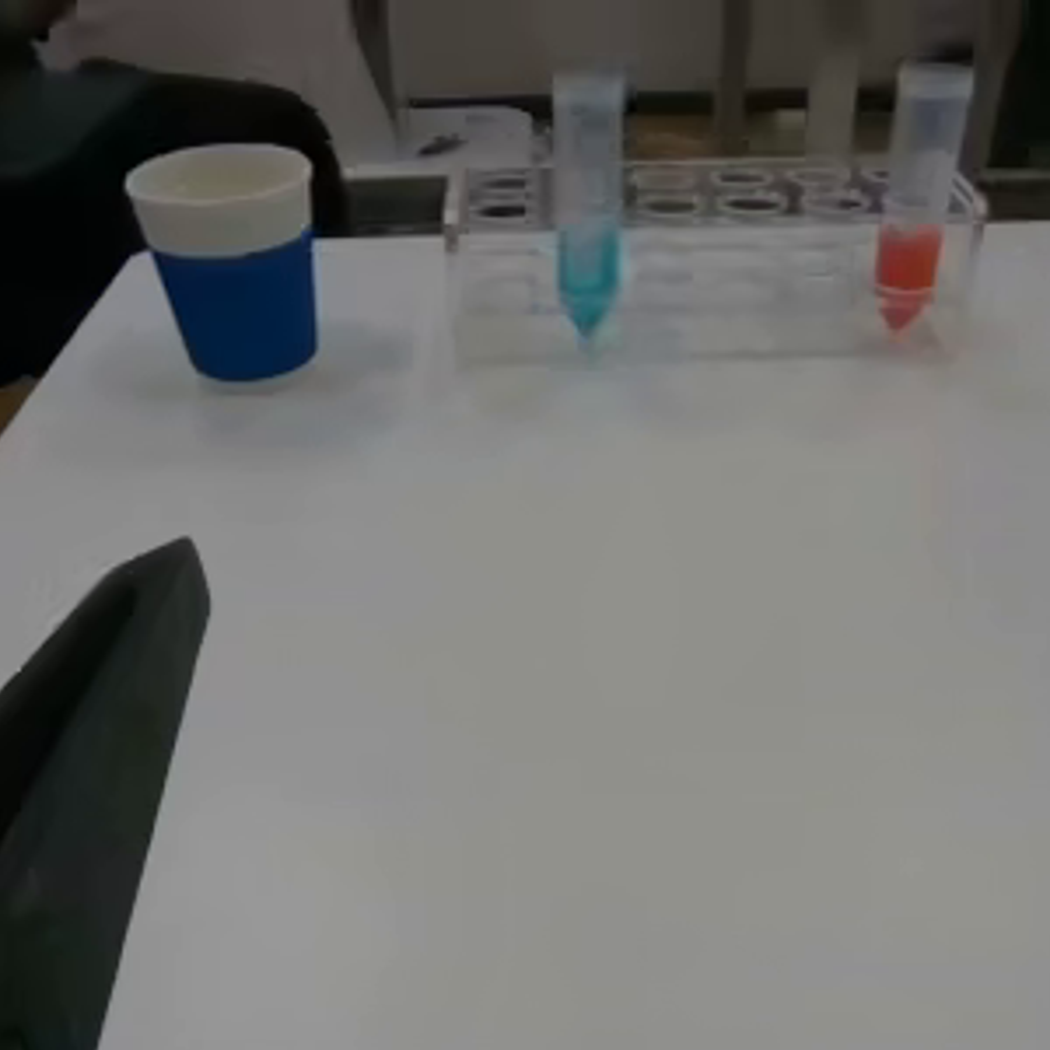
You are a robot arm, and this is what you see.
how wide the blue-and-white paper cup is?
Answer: About 6.3cm.
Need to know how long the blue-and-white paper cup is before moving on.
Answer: About 10.2cm.
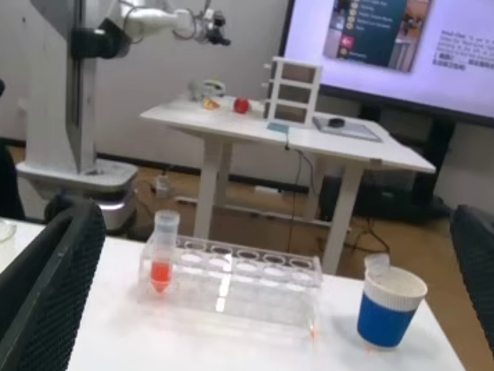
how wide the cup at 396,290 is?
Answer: About 6.5cm.
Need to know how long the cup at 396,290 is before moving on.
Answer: About 10.2cm.
